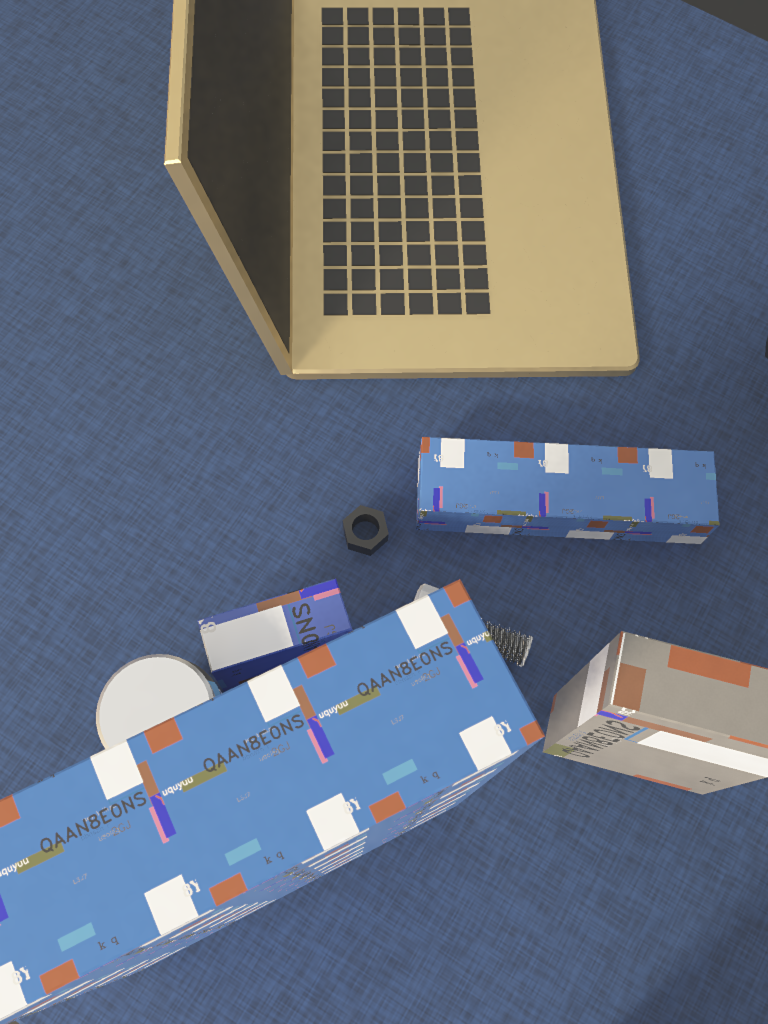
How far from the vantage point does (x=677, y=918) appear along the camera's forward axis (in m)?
0.575

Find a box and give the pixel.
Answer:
(664, 715)

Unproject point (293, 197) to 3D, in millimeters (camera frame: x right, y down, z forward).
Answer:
(-63, -218, 717)

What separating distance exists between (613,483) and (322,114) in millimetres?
344

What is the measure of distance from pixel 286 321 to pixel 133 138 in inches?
8.06

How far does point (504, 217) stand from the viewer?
71.6cm

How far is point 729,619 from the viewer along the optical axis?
2.083ft

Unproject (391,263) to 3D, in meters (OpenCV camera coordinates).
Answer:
(0.005, -0.168, 0.700)

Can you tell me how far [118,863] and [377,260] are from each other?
1.609ft

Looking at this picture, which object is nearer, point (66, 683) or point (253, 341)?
point (66, 683)

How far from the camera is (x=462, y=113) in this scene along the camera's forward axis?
74.5cm

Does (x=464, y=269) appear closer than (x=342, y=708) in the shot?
No

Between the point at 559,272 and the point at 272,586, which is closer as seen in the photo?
the point at 272,586

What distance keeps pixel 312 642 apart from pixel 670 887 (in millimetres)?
248

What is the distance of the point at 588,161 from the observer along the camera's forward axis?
0.734 metres

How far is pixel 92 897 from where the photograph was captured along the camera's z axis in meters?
0.297

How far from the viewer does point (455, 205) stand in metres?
0.717

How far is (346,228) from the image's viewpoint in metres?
0.710
